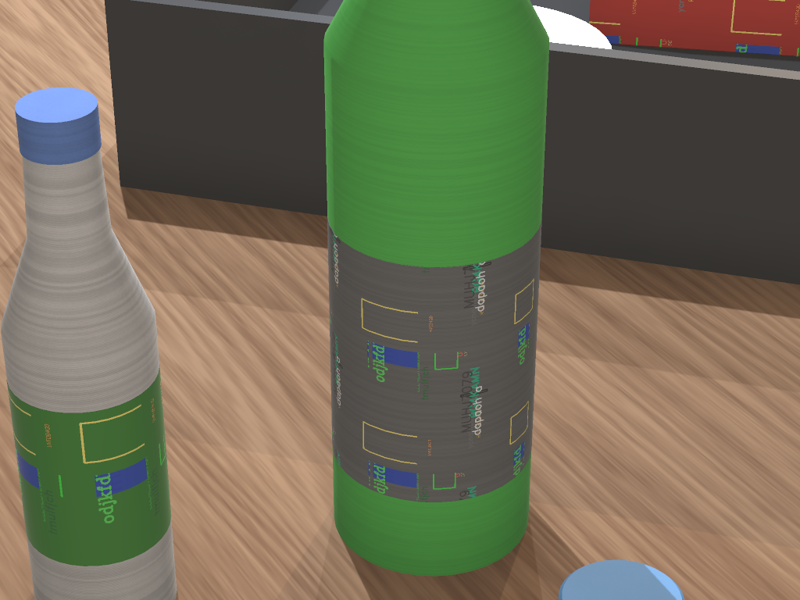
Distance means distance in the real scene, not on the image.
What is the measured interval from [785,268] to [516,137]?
1.144 ft

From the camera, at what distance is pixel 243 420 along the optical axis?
0.932m

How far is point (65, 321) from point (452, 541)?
204 millimetres

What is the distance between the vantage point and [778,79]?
3.235 feet

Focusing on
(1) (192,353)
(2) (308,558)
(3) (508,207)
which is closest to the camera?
(3) (508,207)

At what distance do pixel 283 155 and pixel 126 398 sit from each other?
376 mm

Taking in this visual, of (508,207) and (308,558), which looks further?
(308,558)

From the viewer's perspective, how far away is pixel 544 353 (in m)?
0.983

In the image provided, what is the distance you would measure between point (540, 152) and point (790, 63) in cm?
57.3

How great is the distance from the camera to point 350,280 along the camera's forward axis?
0.773 metres

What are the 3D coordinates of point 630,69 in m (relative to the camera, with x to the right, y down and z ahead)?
(0.121, -0.121, 1.007)

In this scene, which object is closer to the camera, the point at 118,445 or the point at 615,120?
the point at 118,445

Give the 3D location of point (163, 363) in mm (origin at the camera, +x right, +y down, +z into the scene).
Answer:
(-120, 32, 975)

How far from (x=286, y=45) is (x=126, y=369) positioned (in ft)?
1.203

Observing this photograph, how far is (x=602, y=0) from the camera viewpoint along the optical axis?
129.4 centimetres

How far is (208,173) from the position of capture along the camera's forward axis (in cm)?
111.6

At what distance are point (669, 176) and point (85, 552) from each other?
412 millimetres

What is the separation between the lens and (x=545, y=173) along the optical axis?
1.053 m

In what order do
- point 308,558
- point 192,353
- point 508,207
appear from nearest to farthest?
point 508,207 → point 308,558 → point 192,353

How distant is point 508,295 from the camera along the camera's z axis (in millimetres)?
771

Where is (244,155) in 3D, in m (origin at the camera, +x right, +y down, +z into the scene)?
(-0.089, -0.083, 1.103)

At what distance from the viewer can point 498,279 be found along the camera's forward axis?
76.3cm
